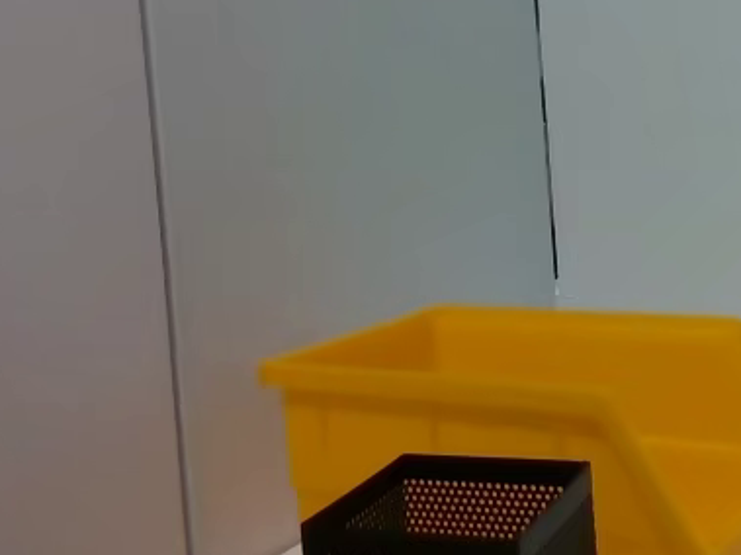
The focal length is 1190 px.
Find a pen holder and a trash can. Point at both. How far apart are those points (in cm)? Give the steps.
Pen holder: pixel (450, 542), depth ≈ 34.0 cm
Trash can: pixel (575, 430), depth ≈ 46.2 cm
Offset across the image ≈ 4.3 cm
Depth offset = 46.2 − 34.0 = 12.2 cm
Straight-line distance = √(offset across the image² + depth offset²) = √(4.3² + 12.2²) = 12.9 cm
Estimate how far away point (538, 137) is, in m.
0.92
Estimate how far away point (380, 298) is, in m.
0.73
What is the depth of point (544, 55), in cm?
92.7
